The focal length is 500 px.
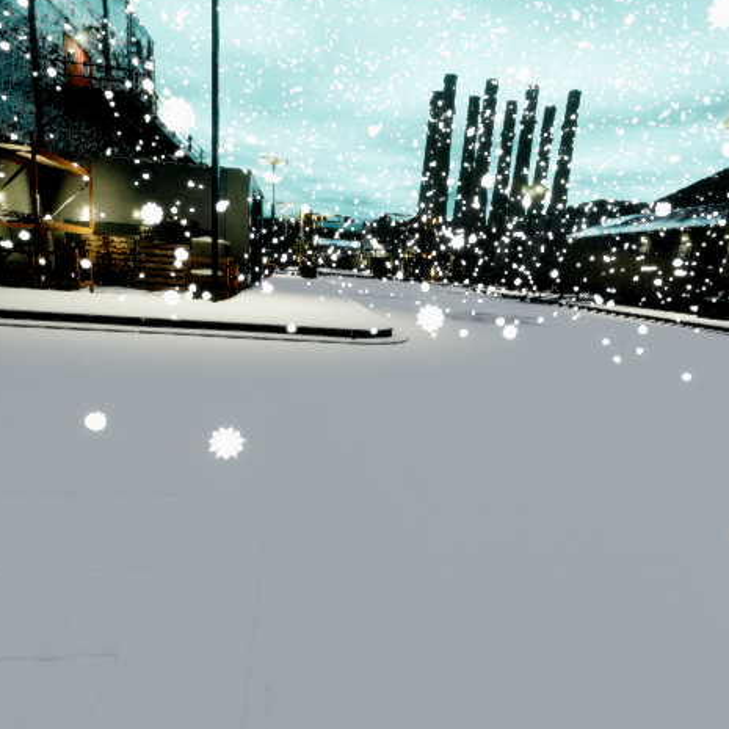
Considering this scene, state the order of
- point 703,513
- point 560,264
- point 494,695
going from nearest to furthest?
point 494,695
point 703,513
point 560,264

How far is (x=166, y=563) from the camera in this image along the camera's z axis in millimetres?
2530

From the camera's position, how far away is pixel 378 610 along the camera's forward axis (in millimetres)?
2292

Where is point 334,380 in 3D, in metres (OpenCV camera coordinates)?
(-0.42, 0.24, 7.05)

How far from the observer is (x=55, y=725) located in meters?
1.60

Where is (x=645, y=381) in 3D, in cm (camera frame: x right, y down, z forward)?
(487, 32, 869)

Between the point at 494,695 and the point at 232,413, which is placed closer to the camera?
the point at 494,695

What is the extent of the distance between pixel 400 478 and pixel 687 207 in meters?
48.2

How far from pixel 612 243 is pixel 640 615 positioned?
55.6 m

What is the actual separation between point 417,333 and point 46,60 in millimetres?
19318

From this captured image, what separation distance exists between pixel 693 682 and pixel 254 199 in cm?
2782

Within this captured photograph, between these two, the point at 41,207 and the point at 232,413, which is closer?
the point at 232,413

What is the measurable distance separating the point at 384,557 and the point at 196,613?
3.36ft

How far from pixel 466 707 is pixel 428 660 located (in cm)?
25

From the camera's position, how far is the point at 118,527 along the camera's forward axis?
9.30 ft

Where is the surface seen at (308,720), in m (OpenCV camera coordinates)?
(-0.20, 1.26, 1.70)

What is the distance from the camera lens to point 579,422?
580cm

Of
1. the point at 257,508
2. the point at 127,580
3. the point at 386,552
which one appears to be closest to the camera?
the point at 127,580

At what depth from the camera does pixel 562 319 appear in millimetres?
22357

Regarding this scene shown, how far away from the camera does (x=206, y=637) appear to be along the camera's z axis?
6.70 ft

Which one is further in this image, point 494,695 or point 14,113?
point 14,113

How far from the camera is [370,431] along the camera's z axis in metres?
4.87

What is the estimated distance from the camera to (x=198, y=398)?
5564 millimetres
